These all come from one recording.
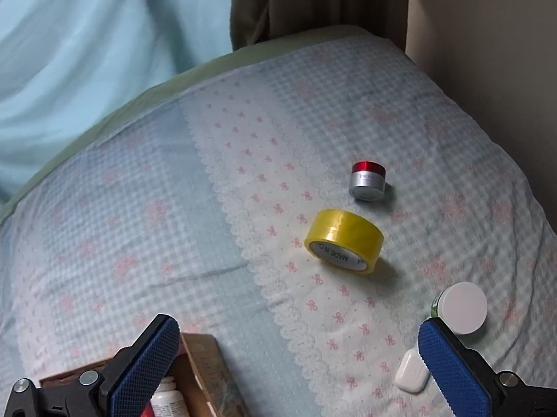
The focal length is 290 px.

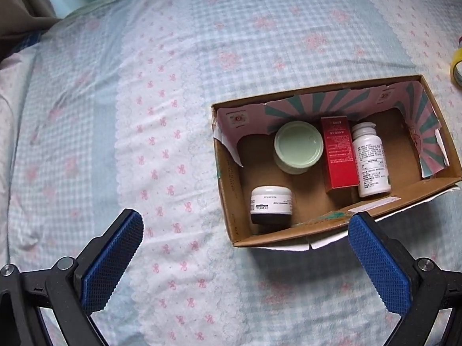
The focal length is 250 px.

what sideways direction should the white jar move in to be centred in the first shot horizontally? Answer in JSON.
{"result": "right"}
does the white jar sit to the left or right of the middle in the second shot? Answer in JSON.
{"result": "right"}
